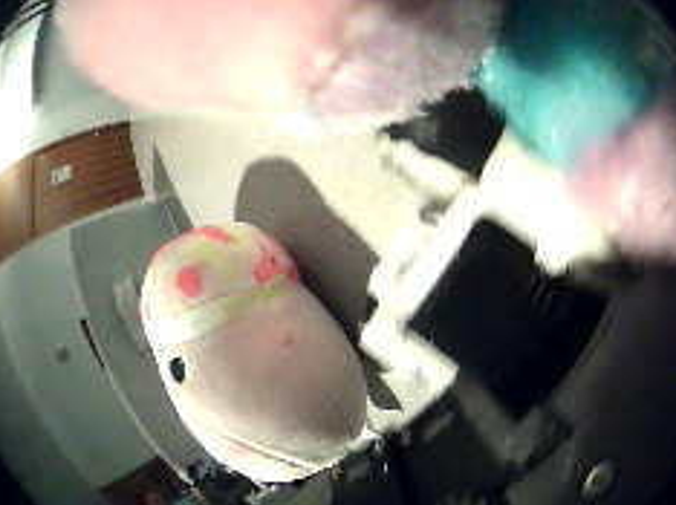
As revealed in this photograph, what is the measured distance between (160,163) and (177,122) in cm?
12.6

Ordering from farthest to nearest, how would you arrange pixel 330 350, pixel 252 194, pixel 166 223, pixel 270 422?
pixel 166 223, pixel 252 194, pixel 330 350, pixel 270 422

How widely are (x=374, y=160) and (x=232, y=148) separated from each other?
10.3cm

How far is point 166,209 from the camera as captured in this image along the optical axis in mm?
271

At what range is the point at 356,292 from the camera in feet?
0.353

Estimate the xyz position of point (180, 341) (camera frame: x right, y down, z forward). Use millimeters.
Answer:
(-58, 33, 66)

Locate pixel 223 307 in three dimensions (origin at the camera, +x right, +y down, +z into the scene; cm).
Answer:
(-4.0, 2.0, 7.1)

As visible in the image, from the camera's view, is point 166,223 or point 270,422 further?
point 166,223

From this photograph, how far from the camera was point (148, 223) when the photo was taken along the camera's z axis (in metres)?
0.244

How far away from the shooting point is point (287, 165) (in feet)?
0.338

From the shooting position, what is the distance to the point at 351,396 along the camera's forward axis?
8.0 cm

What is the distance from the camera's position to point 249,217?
14.1 cm

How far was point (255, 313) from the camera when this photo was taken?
76mm

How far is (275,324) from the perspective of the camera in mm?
78

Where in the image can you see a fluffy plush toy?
[359, 18]

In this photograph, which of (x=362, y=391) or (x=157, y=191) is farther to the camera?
(x=157, y=191)

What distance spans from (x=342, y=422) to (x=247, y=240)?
8.5 cm
